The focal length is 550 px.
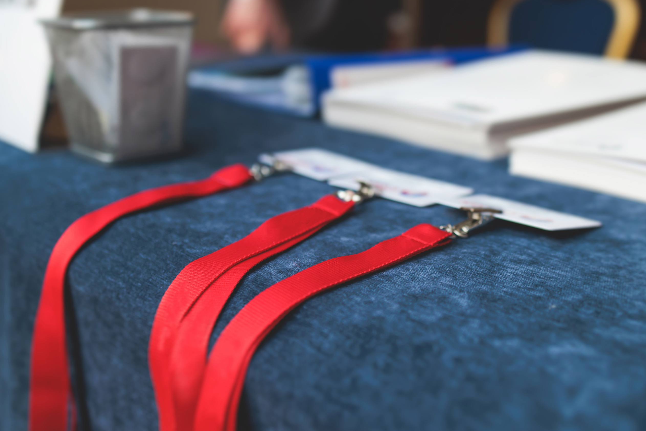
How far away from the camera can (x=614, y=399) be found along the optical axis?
24cm

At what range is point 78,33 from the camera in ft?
1.78

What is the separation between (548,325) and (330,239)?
17cm

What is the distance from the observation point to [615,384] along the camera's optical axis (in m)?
0.24

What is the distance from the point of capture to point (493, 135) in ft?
2.11

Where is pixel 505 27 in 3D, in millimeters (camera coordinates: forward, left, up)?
(1630, -546, 562)

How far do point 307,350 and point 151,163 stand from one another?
403 mm

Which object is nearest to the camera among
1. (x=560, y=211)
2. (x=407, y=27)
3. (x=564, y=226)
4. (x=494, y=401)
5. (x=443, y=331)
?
(x=494, y=401)

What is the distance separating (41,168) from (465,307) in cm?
48

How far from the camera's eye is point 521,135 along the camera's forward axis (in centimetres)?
68

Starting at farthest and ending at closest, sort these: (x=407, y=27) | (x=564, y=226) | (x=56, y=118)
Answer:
(x=407, y=27), (x=56, y=118), (x=564, y=226)

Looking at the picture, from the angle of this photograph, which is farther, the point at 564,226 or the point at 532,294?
the point at 564,226

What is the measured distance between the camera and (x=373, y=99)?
0.74 m

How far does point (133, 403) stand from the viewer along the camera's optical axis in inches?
14.9

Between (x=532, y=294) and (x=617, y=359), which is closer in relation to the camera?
(x=617, y=359)

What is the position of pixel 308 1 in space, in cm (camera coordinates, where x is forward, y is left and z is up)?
(174, 4, 68)

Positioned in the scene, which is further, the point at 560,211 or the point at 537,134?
the point at 537,134

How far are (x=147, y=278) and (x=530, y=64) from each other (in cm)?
73

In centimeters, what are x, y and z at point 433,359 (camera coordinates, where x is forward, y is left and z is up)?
(27, -5, -7)

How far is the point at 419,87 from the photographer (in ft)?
2.50

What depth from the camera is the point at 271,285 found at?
34cm

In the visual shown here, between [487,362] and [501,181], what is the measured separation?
35 cm

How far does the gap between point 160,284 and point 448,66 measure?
773 millimetres
